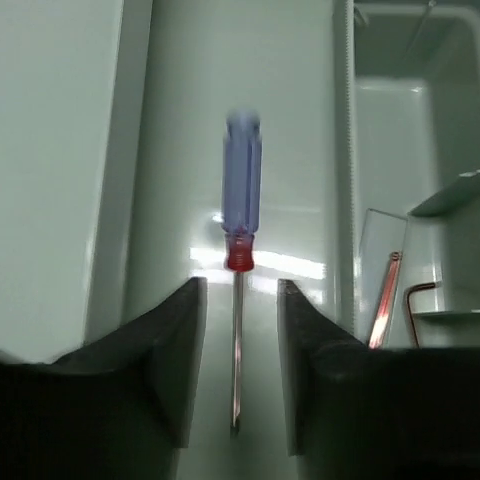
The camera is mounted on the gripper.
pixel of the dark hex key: (410, 301)
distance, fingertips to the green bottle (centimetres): Not in view
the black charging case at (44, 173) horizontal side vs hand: No black charging case in this image
